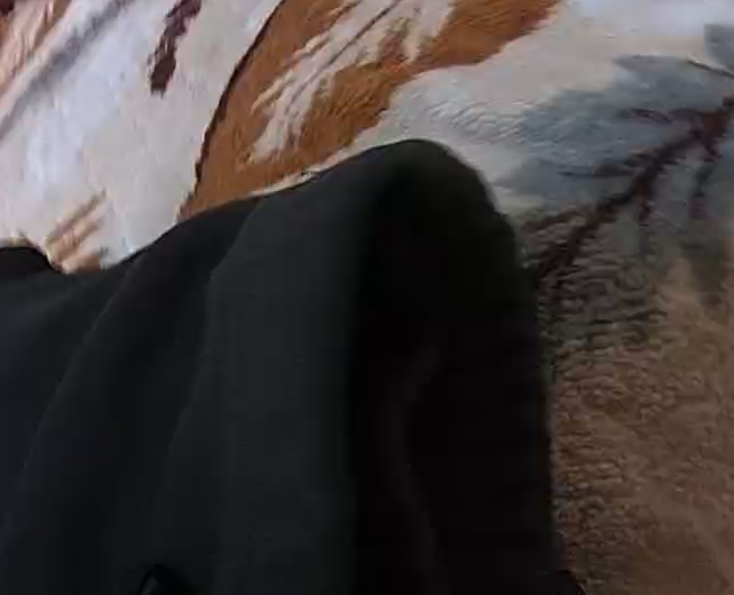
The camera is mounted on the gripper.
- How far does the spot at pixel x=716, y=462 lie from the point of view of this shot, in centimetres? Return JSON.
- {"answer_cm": 10.5}
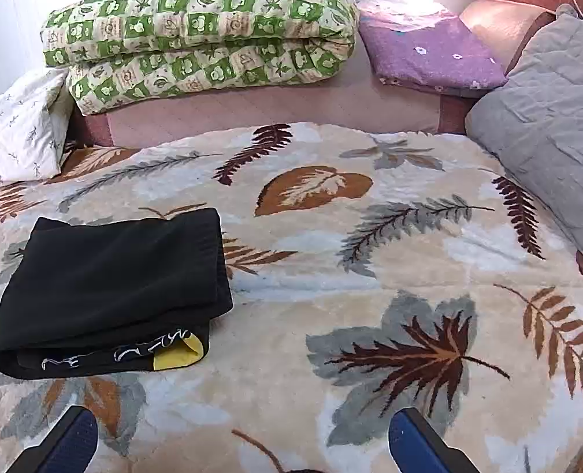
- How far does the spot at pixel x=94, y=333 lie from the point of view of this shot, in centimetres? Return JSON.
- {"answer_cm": 19.9}
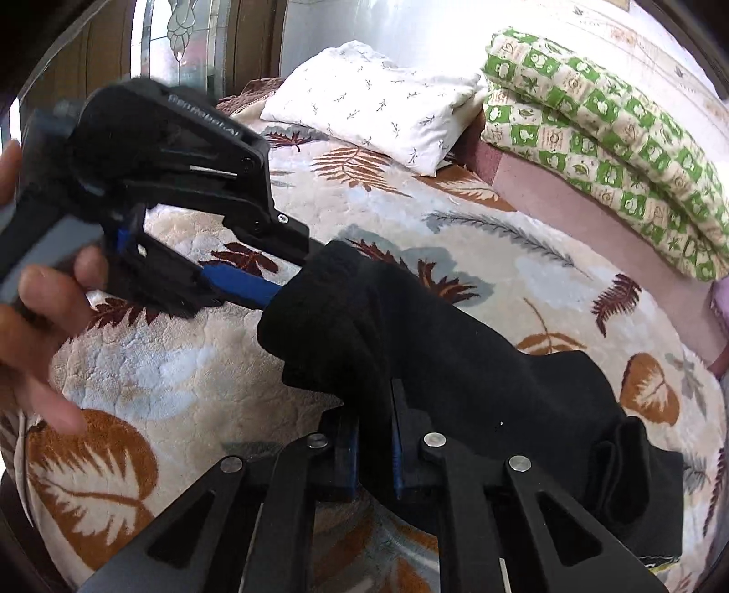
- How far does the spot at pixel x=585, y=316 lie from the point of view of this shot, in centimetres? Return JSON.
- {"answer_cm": 24.8}
